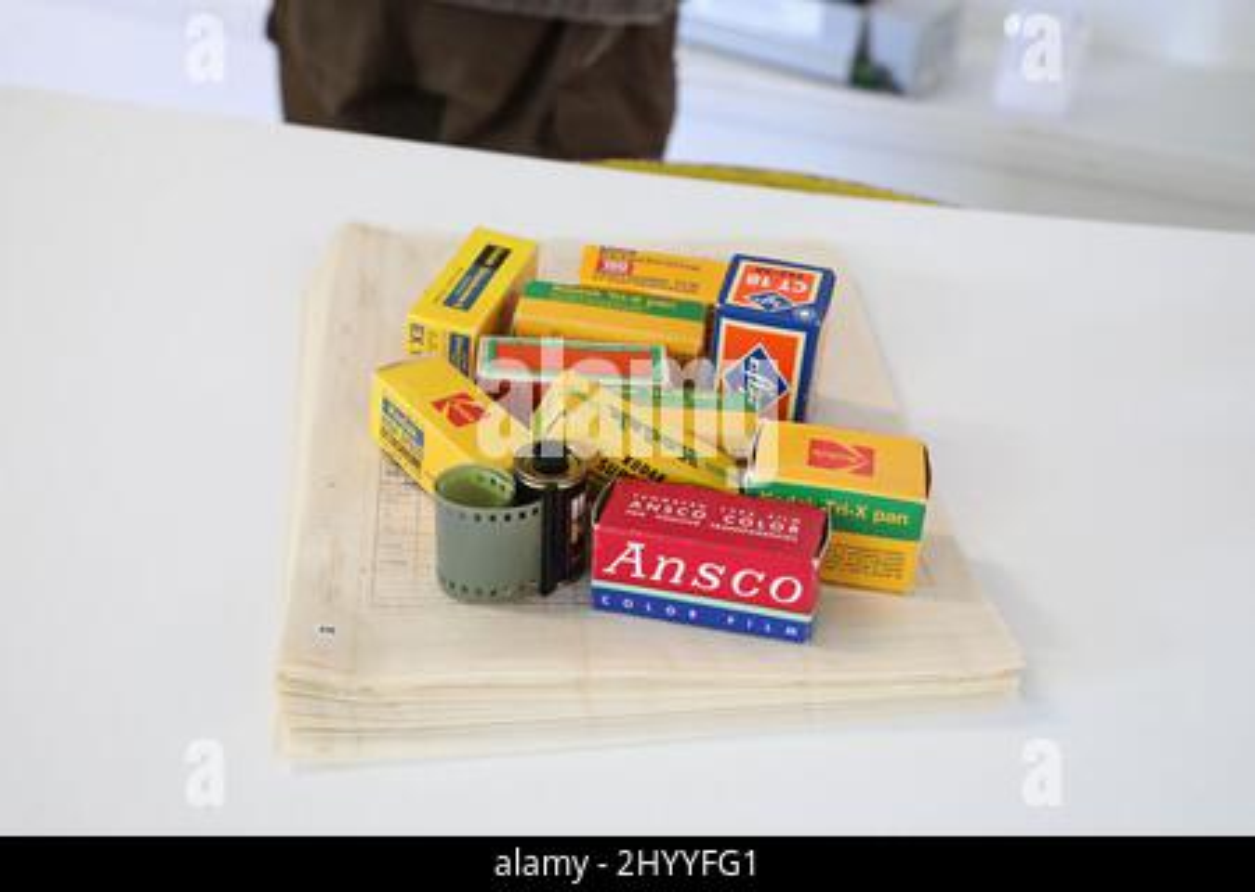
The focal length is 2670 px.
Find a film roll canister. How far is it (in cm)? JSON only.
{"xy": [559, 508], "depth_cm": 72.6}
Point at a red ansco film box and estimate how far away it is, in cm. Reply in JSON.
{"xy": [709, 558], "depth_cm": 71.6}
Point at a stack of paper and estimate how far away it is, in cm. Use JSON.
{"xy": [559, 645], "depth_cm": 71.6}
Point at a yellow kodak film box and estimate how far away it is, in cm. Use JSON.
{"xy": [628, 436], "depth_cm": 75.3}
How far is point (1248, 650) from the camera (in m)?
0.76
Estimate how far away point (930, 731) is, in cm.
72.1
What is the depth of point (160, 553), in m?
0.76
